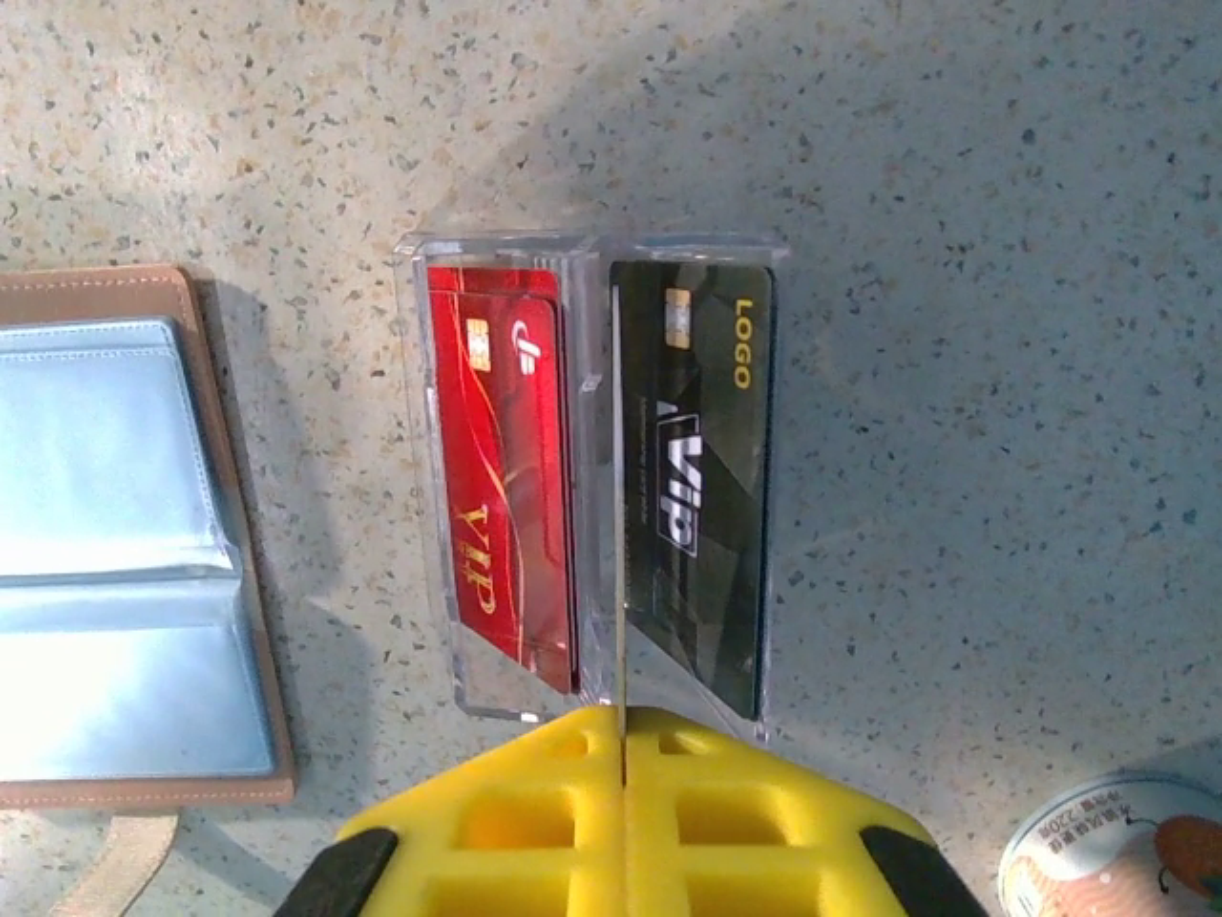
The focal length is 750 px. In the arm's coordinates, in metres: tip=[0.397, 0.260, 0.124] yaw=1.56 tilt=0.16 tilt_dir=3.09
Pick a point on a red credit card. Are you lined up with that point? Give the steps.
Red credit card: at (493, 339)
Where the gripper would land: (620, 546)
Offset right in the picture: about -0.025 m
Offset up in the picture: about 0.040 m
Picture right, in the arm's axes = (cos(yaw), sin(yaw)) = (cos(1.56), sin(1.56)) = (0.011, 1.000)
Picture up, in the arm's axes = (-sin(yaw), cos(yaw)) = (-1.000, 0.011)
Move = offset right * picture right + offset up * picture up = -0.025 * (0.011, 1.000) + 0.040 * (-1.000, 0.011) = (-0.040, -0.025) m
Goal = tip + move = (0.397, 0.260) + (-0.040, -0.025) = (0.357, 0.235) m
Distance to move = sqrt((-0.040)^2 + (-0.025)^2) = 0.047 m
Lined up (within 0.02 m)? 0.047 >= 0.02, so no
